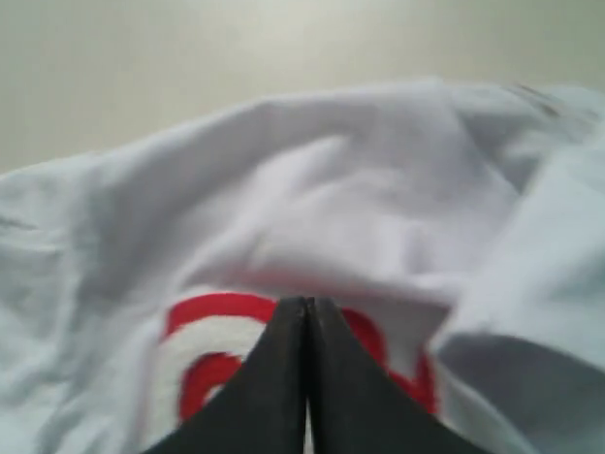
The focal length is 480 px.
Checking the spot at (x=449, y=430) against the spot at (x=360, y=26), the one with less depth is the spot at (x=449, y=430).
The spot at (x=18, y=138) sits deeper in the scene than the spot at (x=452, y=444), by 23.5 cm.
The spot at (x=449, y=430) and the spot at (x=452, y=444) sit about 0.5 cm from each other.
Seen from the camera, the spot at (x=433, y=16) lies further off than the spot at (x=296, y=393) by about 16.6 cm.
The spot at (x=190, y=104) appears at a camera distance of 26.9 cm.
